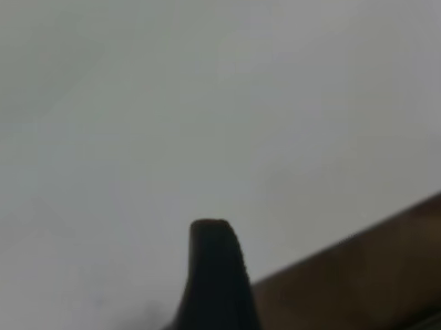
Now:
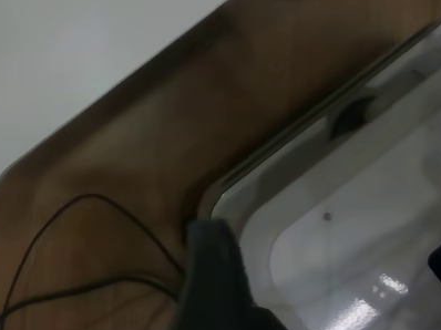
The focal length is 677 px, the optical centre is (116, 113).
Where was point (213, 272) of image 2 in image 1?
on the gripper
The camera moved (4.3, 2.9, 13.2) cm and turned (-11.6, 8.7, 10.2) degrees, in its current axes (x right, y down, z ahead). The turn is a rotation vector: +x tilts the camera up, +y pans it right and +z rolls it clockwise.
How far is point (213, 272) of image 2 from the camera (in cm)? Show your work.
Same point in image 1: it moves with the camera, so can't triangulate
Depth ≈ 10.4 cm
